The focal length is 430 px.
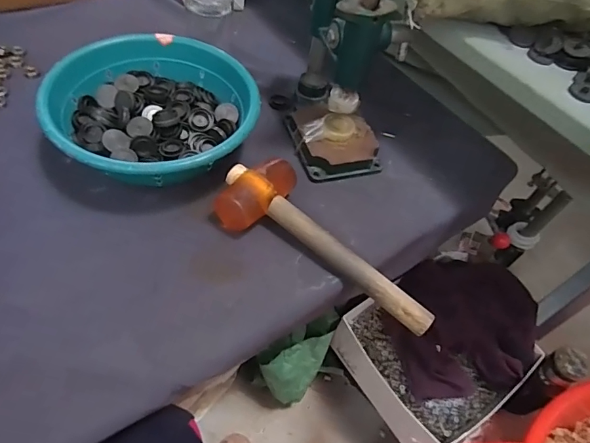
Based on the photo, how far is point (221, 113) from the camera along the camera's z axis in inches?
23.88

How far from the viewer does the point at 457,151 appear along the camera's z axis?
68.3cm

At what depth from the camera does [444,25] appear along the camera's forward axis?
1.880 feet

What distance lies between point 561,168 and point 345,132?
383mm

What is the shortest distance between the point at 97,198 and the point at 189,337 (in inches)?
9.06

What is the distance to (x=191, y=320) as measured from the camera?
47.7cm

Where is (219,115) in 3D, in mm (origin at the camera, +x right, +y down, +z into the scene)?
(-106, -148, 605)

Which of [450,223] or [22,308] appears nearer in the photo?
[22,308]

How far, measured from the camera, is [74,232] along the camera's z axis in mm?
520

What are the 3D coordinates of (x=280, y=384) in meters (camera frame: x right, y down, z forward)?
(-0.027, 0.307, 0.818)

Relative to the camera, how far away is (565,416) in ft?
2.927

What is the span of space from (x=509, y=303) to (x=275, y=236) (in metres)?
0.543

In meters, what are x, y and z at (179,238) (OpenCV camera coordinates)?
(-0.142, 0.021, 0.534)

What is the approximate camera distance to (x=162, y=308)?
48.4 cm

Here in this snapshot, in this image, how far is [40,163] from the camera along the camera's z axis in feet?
1.894

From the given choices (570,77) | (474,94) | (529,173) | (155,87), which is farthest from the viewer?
(529,173)

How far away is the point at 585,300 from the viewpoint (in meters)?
0.732

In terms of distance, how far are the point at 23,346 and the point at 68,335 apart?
1.57 inches

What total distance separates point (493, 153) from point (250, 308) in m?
0.475

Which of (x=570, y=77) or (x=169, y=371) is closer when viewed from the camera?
(x=169, y=371)

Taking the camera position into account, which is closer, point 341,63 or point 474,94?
point 341,63

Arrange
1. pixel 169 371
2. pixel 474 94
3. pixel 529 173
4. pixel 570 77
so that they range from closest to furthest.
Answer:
pixel 169 371
pixel 570 77
pixel 474 94
pixel 529 173

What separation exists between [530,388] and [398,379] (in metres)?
0.318
